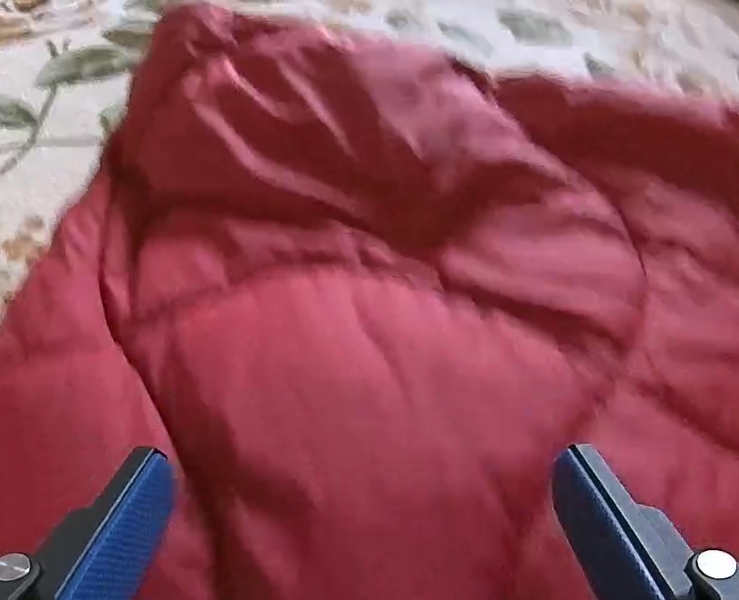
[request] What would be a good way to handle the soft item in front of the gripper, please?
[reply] Pinch a fold gently, without snagging it.
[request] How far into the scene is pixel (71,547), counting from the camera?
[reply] Estimated at 0.073 m.
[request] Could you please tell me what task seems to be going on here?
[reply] The gripper seems to be reaching toward a padded red fabric item, perhaps to pick it up or fold it.
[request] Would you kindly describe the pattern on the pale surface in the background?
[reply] It has a leafy, floral print with green leaves and some brownish touches.
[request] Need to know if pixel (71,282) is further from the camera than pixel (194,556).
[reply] Yes
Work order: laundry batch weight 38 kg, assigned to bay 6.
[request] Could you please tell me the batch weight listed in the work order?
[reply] 38 kg
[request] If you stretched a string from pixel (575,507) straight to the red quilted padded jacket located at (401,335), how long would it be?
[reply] About 0.064 m.
